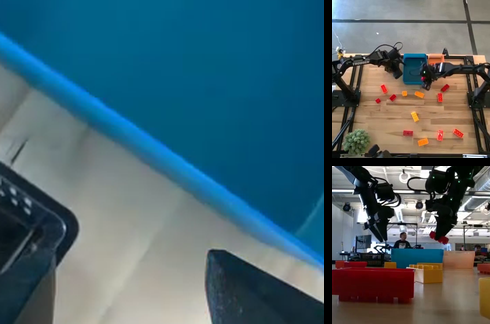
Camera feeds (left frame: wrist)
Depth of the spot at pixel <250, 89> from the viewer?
22.9 cm.
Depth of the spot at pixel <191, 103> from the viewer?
22.2 cm.
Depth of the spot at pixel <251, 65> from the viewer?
23.1 cm.
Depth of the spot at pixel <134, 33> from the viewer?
22.1 cm.
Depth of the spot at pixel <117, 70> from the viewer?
21.7 cm.
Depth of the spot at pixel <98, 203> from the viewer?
20.8 cm.
